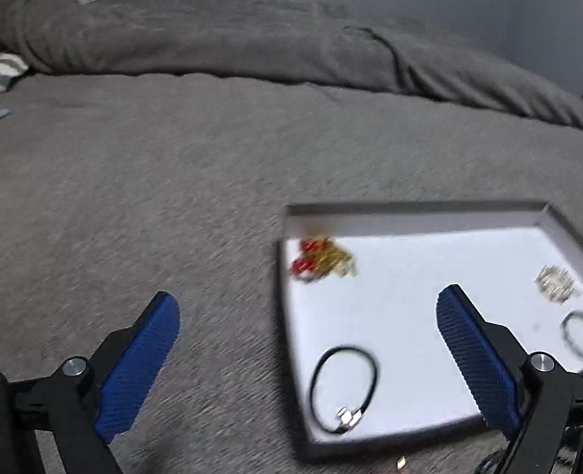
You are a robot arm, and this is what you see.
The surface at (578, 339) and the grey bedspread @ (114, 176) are 48.3 cm apart.
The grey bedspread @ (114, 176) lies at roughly 34.4 cm from the camera.
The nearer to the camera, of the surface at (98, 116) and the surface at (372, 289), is the surface at (372, 289).
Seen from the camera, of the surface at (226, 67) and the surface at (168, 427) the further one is the surface at (226, 67).
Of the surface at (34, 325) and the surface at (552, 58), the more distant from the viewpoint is the surface at (552, 58).
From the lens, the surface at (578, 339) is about 20.3 cm away.
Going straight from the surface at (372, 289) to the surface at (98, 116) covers 49.0 cm.
